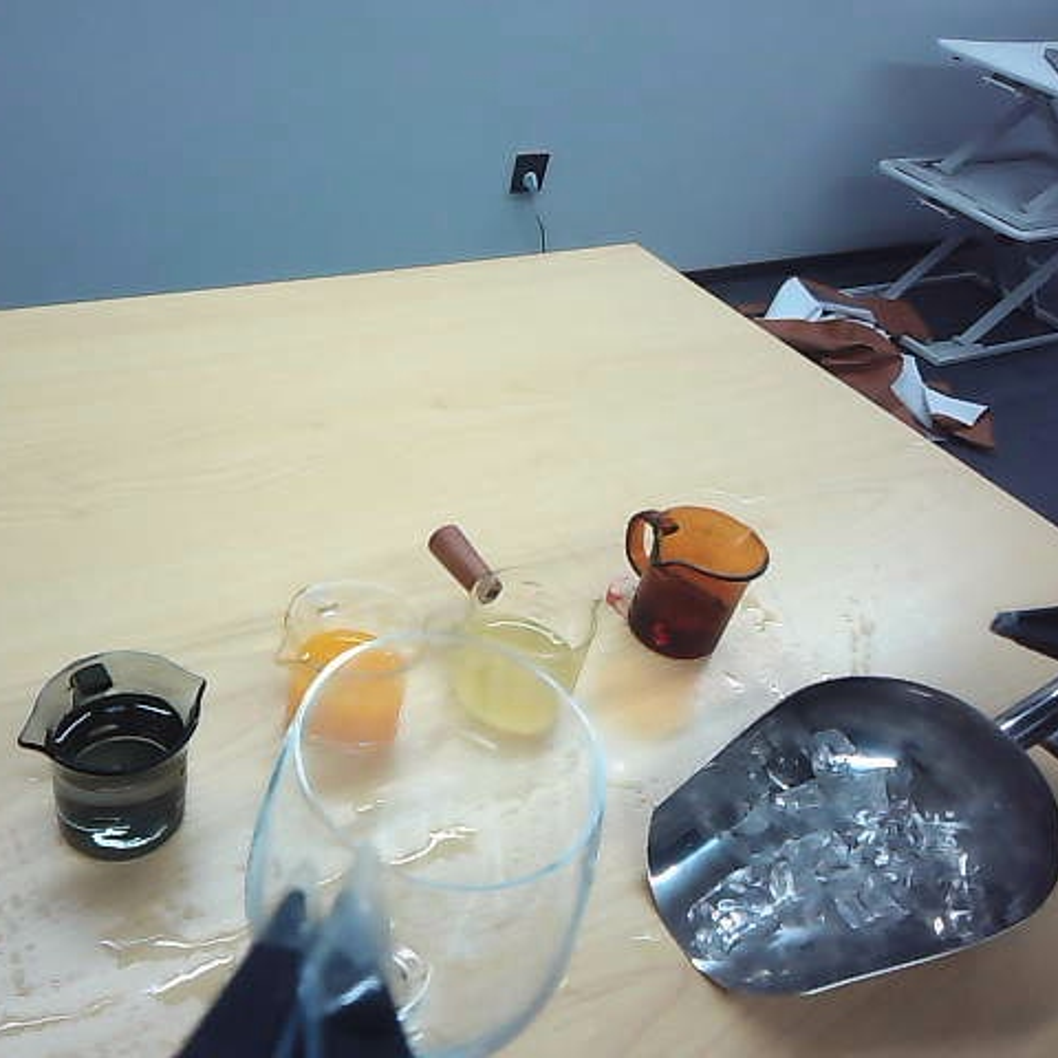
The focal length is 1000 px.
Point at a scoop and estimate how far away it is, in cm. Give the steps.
Location: (964, 772)
Edge pixels: (870, 677), (879, 972)
Size in pixels = sqrt((879 - 870)^2 + (972 - 677)^2) = 295 px
Physical size ≈ 13.0 cm
Distance = focal length * physical size / size in pixels = 1000 * 13.0 / 295 = 44.1 cm
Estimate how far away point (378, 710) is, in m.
0.434
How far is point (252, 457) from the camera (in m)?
0.610
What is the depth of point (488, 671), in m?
0.474
